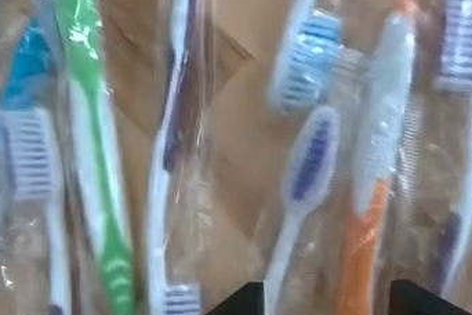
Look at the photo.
The purple-bristled brush @ x=302, y=178 lies roughly 0.038 m from the fingertips.
Measured from the fingertips, the green-handled brush @ x=97, y=165 is 0.086 m away.
Measured from the fingertips, the orange-handled brush @ x=363, y=270 is 0.022 m away.
